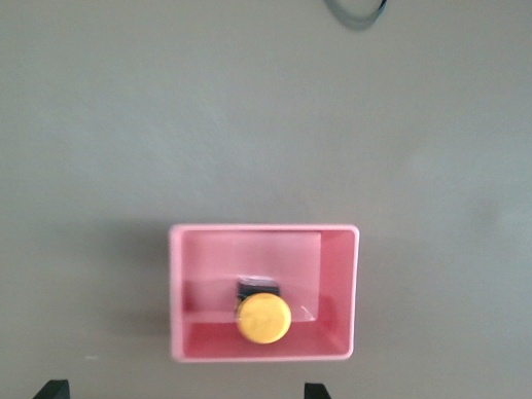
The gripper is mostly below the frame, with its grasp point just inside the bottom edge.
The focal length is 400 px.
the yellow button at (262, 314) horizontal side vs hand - right
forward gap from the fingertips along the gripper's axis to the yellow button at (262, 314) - 137 mm
